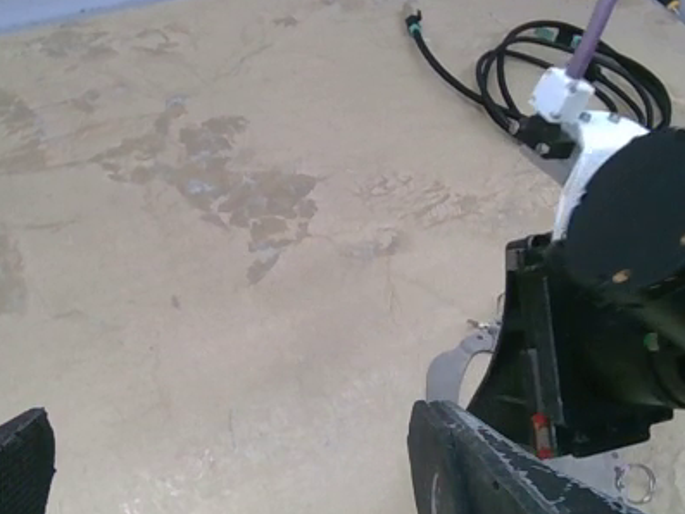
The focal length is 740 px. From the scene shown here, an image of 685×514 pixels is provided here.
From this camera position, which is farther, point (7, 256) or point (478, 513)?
point (7, 256)

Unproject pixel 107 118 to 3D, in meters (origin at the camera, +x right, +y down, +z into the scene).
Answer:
(-0.191, -0.112, 0.592)

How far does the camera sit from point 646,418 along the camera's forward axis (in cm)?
33.3

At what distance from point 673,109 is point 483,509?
0.694 metres

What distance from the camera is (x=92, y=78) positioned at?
621 millimetres

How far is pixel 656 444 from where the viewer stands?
47.7cm

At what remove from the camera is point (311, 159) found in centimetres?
59.6

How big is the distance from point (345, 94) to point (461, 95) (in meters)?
0.106

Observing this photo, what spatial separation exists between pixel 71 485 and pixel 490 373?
0.236m

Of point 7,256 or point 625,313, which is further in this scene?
point 7,256

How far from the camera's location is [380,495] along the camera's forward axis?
1.389 ft

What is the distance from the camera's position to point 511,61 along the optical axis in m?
0.726

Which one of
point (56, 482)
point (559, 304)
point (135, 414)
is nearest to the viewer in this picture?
point (559, 304)

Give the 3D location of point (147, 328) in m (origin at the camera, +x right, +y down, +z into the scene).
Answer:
(-0.127, 0.046, 0.471)

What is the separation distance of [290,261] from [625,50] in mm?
450

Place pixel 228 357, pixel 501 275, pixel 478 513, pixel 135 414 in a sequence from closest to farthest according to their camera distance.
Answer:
pixel 478 513
pixel 135 414
pixel 228 357
pixel 501 275

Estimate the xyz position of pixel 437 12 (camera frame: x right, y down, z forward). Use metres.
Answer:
(0.093, -0.244, 0.764)

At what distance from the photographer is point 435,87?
0.684 meters

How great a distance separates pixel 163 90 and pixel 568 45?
40.1 centimetres

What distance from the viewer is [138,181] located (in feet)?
1.810

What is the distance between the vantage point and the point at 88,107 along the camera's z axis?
597 mm

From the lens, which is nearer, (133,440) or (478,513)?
(478,513)

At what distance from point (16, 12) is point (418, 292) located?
45.8cm
